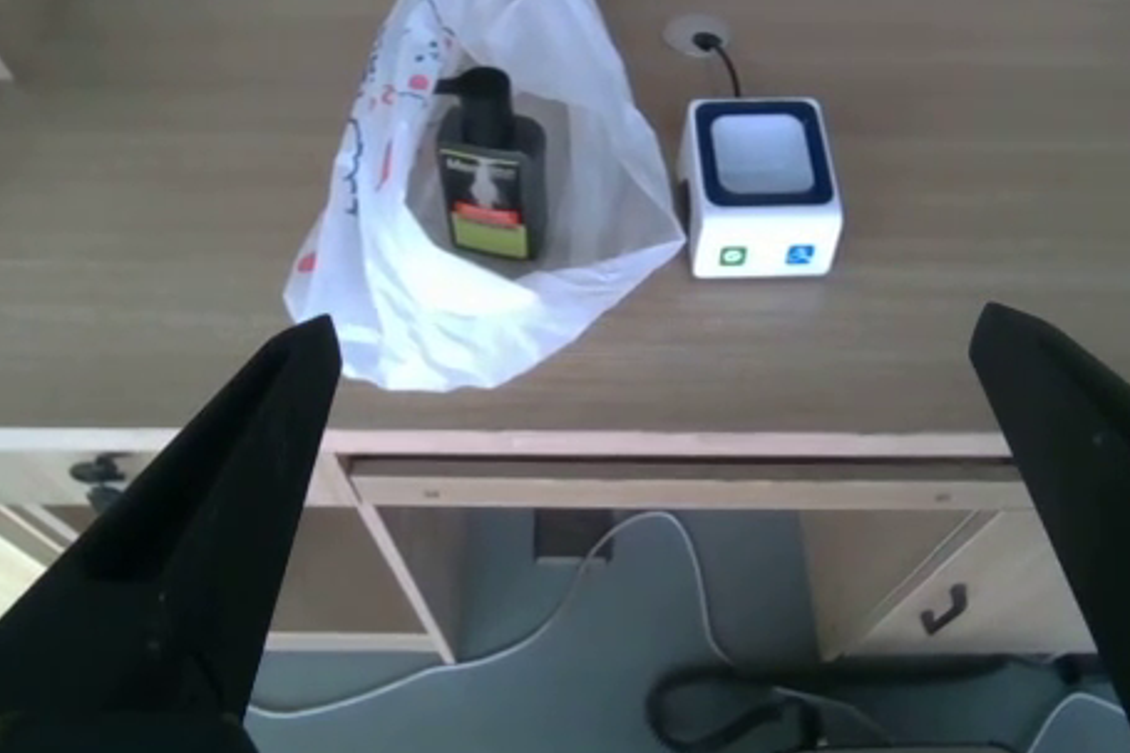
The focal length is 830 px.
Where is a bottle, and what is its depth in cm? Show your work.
Location: (490, 137)
Edge pixels: (440, 164), (542, 164)
Size in pixels = 542 - 440 = 102 px
Real size ≈ 6.2 cm
Distance = focal length * real size / size in pixels = 830 * 6.2 / 102 = 50.5 cm
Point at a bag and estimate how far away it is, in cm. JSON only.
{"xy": [453, 319], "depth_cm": 44.4}
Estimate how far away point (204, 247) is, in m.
0.577
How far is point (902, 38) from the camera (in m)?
0.715
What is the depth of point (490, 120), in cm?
47.9
